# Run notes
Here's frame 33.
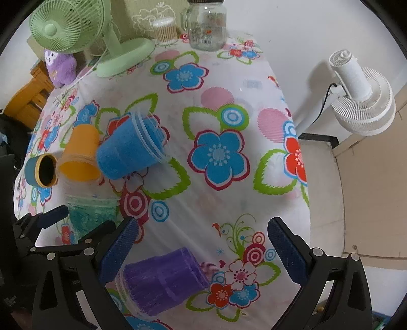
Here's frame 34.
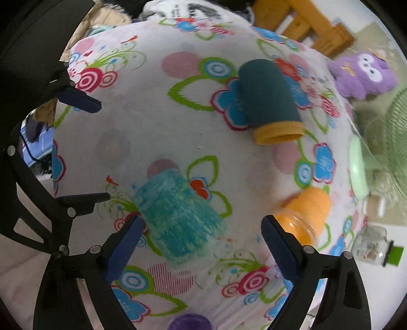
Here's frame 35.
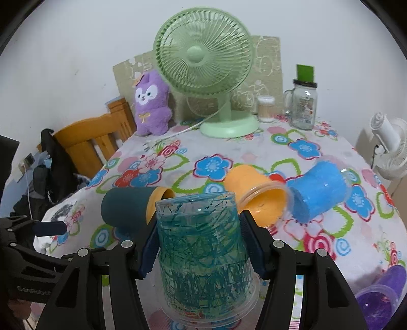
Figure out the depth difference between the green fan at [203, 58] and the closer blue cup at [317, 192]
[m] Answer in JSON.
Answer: {"result_m": 0.09}
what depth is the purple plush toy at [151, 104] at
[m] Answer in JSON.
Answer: {"result_m": 0.43}
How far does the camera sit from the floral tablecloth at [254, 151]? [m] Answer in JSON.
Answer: {"result_m": 0.32}
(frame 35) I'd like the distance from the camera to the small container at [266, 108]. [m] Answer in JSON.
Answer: {"result_m": 0.41}
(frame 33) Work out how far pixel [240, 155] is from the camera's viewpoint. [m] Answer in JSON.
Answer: {"result_m": 0.20}
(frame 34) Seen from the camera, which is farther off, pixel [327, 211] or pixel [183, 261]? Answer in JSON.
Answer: {"result": "pixel [327, 211]"}
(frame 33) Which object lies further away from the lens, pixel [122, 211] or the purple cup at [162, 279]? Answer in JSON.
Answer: {"result": "pixel [122, 211]"}
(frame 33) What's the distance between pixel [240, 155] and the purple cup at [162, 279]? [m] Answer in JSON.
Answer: {"result_m": 0.17}
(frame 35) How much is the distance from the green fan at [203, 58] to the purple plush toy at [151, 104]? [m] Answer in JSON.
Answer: {"result_m": 0.25}
